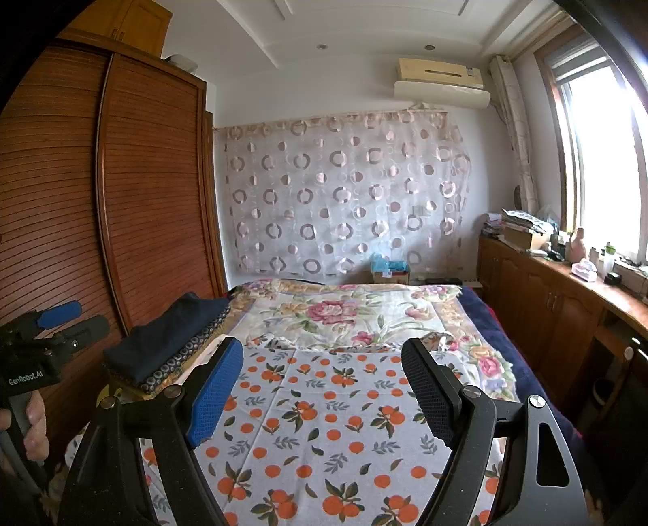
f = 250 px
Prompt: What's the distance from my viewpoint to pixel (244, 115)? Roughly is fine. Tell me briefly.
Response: From where the picture was taken, pixel (244, 115) is about 7 feet away.

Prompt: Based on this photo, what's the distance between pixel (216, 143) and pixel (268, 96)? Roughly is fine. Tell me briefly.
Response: The distance from pixel (216, 143) to pixel (268, 96) is 2 feet.

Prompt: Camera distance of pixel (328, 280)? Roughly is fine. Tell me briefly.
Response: The camera is separated from pixel (328, 280) by 8 feet.

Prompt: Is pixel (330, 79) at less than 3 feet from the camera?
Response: no

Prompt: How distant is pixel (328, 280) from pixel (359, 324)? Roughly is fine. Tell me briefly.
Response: As the crow flies, pixel (359, 324) to pixel (328, 280) is 4 feet.

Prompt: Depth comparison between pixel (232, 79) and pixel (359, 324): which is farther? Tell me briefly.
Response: Comparing pixel (359, 324) and pixel (232, 79), the more distant object is pixel (232, 79).

